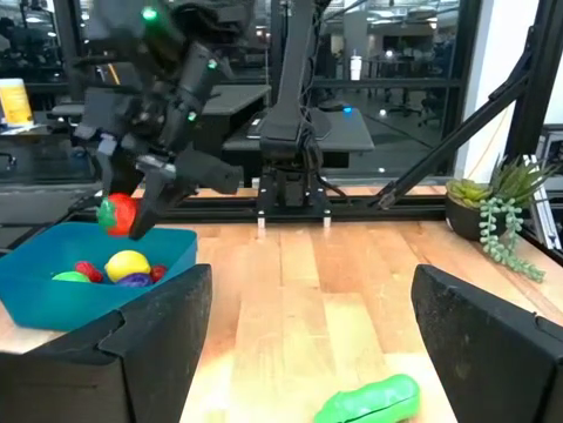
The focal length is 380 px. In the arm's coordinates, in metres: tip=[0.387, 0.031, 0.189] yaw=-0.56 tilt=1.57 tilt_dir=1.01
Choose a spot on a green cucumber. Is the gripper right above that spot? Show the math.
Green cucumber: at (385, 403)
Spot straight below the gripper: below the picture
Error right in the picture ≈ 0.065 m
Error up in the picture ≈ 0.114 m
Picture right, in the arm's axes = (cos(yaw), sin(yaw)) = (cos(-0.56), sin(-0.56)) = (0.847, -0.531)
Picture up, in the arm's axes = (-sin(yaw), cos(yaw)) = (0.531, 0.847)
Move = error right * picture right + error up * picture up = 0.065 * (0.847, -0.531) + 0.114 * (0.531, 0.847) = (0.116, 0.062) m
New position = tip + move = (0.387, 0.031) + (0.116, 0.062) = (0.503, 0.093) m
Length of the move = sqrt(0.116^2 + 0.062^2) = 0.132 m
Lined up (within 0.02 m)? 0.132 >= 0.02, so no
